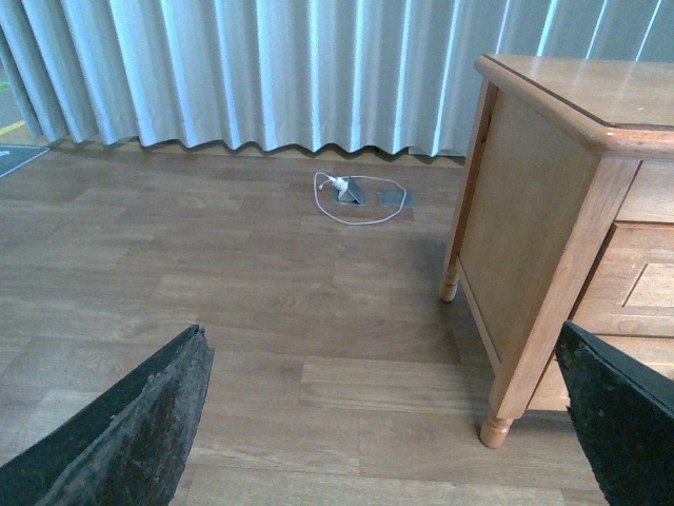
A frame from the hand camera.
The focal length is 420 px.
(1) checking depth order, the wooden floor at column 212, row 274 or the spot at pixel column 304, row 231 nearer the camera? Use a full sentence.
Solution: In the depth comparison of the wooden floor at column 212, row 274 and the spot at pixel column 304, row 231, the closer one is the wooden floor at column 212, row 274.
(2) checking depth order, the spot at pixel column 96, row 227 or the spot at pixel column 543, row 36 nearer the camera? Use a full sentence.
Solution: In the depth comparison of the spot at pixel column 96, row 227 and the spot at pixel column 543, row 36, the closer one is the spot at pixel column 96, row 227.
(3) checking depth order, the spot at pixel column 264, row 92 or the spot at pixel column 449, row 375 nearer the camera? Use a full sentence.
Solution: In the depth comparison of the spot at pixel column 264, row 92 and the spot at pixel column 449, row 375, the closer one is the spot at pixel column 449, row 375.
(4) checking depth order, the spot at pixel column 269, row 441 or the spot at pixel column 54, row 42 nearer the camera? Use a full sentence.
Solution: In the depth comparison of the spot at pixel column 269, row 441 and the spot at pixel column 54, row 42, the closer one is the spot at pixel column 269, row 441.
(5) Compute the norm of the vector from the wooden floor at column 212, row 274 to the spot at pixel column 543, row 36. Roughly is fine. Use a full sentence.
Solution: The direct distance between the wooden floor at column 212, row 274 and the spot at pixel column 543, row 36 works out to 1.3 m.
